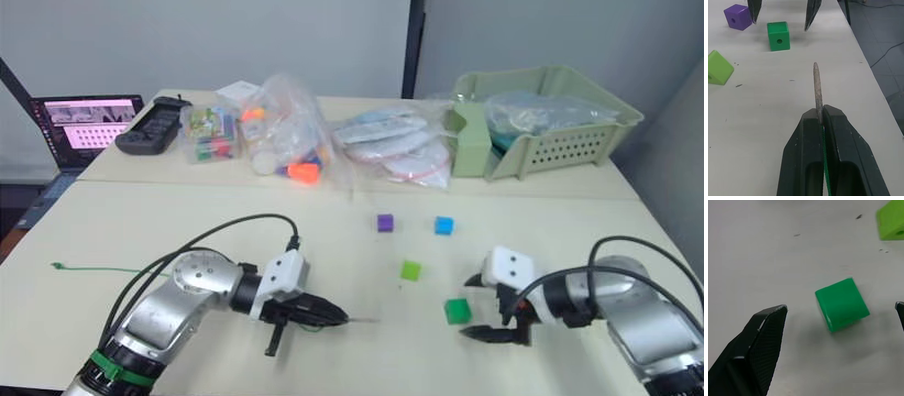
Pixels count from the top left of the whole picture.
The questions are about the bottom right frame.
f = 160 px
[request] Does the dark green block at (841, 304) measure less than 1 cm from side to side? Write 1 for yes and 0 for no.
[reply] 0
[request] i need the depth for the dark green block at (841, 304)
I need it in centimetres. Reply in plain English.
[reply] 11.0 cm, roughly.
